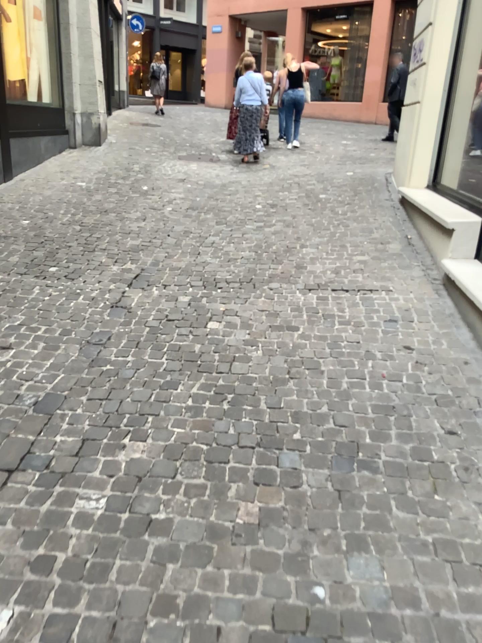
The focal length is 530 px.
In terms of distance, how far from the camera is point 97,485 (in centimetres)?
204

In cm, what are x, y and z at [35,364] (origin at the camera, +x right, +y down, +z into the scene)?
(-111, 27, 286)

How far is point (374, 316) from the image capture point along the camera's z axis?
11.3 feet

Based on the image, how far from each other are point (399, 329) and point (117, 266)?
88.7 inches

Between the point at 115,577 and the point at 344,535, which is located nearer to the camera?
the point at 115,577

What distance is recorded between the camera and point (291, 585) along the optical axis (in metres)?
1.64

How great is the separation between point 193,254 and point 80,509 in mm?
2907

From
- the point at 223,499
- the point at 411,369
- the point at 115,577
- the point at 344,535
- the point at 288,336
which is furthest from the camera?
the point at 288,336

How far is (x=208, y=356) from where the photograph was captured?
297cm

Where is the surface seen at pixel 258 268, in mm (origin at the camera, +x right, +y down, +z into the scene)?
(148, -365, 4234)

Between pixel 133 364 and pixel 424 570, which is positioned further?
pixel 133 364

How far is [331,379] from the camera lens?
2754 mm

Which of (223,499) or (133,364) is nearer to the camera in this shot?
(223,499)

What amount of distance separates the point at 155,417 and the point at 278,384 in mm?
649

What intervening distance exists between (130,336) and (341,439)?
148 centimetres

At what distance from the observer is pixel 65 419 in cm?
243

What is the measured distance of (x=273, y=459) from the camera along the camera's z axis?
7.16ft

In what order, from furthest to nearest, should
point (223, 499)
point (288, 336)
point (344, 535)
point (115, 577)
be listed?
point (288, 336)
point (223, 499)
point (344, 535)
point (115, 577)

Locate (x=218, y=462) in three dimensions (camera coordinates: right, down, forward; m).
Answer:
(-0.09, 0.60, 2.17)

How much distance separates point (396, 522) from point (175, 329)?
182cm

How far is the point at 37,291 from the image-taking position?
376cm

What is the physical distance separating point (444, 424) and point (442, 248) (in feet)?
7.05

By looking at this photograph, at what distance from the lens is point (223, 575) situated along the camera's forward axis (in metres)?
1.67
